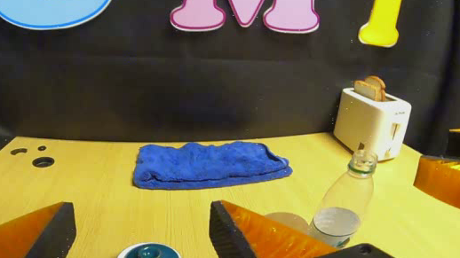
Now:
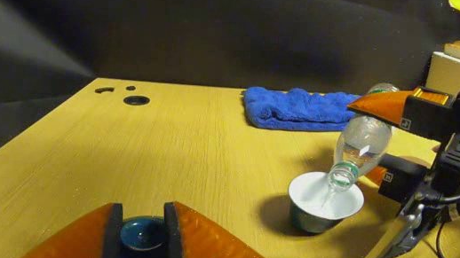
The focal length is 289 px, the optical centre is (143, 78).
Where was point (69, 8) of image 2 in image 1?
out of view
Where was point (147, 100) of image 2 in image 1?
[53, 161]
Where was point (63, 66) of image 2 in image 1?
out of view
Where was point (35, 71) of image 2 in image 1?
out of view
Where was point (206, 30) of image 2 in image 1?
[96, 97]
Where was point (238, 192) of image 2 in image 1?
[102, 252]
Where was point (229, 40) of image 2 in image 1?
[118, 104]
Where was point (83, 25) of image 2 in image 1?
out of view
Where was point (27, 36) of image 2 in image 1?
out of view
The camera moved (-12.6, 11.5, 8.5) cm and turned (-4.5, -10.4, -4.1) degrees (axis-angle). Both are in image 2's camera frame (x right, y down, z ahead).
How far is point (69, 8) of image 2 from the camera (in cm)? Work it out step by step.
In image 1: out of view, so can't triangulate
Depth ≈ 64.8 cm
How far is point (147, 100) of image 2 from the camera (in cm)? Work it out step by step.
In image 1: (53, 161)
Lens distortion: too large to triangulate
Depth ≈ 62.9 cm
